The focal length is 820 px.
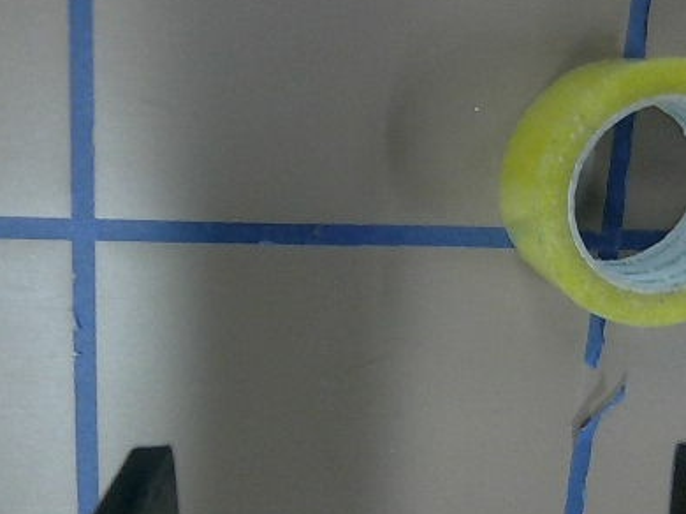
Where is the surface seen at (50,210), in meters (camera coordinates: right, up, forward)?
(-0.126, 0.020, 0.358)

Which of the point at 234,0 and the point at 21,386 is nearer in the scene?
the point at 234,0

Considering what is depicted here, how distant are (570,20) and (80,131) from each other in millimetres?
217

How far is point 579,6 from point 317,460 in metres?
0.241

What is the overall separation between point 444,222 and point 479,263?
26 mm

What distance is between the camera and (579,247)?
33.0cm

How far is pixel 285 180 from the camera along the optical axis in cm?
36.4

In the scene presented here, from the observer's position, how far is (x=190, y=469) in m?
0.392

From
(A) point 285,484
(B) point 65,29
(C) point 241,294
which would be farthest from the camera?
(A) point 285,484

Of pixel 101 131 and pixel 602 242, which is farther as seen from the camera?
pixel 602 242

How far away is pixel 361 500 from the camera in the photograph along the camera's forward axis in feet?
1.324

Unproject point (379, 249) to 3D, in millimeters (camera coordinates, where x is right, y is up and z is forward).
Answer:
(16, 4, 375)

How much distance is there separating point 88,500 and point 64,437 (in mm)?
34

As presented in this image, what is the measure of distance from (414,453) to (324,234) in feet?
0.387

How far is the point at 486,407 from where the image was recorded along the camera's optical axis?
39.8 cm

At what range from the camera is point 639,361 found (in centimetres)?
40.0

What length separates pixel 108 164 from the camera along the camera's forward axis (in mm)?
355

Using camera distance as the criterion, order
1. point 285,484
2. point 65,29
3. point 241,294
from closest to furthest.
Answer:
point 65,29, point 241,294, point 285,484

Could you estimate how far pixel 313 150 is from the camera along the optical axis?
36.1 cm

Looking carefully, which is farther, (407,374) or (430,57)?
(407,374)

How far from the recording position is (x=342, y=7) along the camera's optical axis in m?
0.349

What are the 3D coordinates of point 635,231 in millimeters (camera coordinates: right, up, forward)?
(138, 12, 386)

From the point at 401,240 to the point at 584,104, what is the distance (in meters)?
0.101
